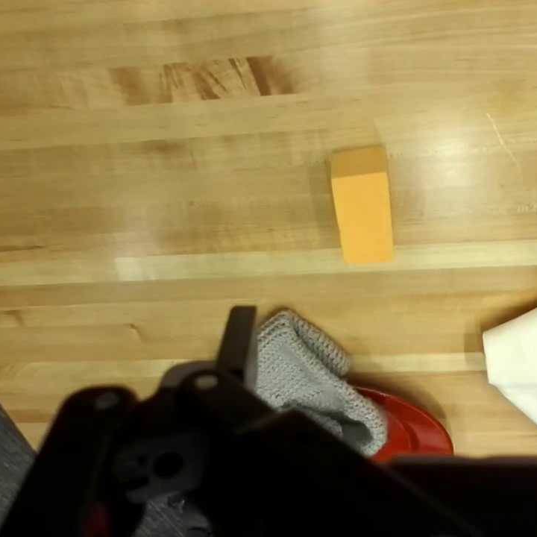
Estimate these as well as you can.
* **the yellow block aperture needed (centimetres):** 3.8
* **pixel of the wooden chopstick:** not in the image
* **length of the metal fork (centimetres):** not in this picture
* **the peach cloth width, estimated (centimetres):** no peach cloth in view
